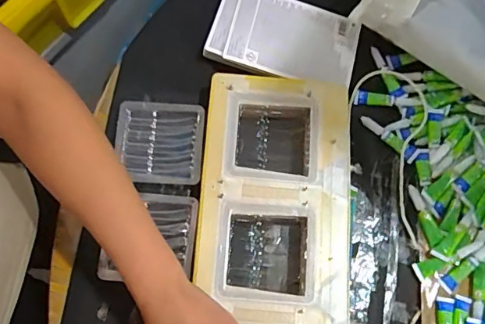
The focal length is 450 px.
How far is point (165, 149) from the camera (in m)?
0.54
